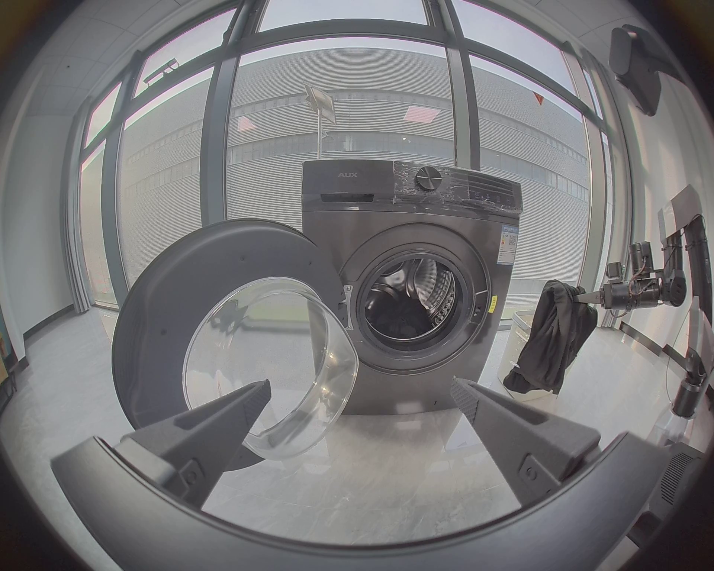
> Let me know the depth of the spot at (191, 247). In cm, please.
17 centimeters
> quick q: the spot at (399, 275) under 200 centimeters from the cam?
yes
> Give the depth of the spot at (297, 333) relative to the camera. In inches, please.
13 inches
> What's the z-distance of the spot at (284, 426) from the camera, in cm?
30 centimeters
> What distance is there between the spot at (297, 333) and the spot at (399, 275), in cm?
54 centimeters
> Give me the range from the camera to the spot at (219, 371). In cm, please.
21 centimeters
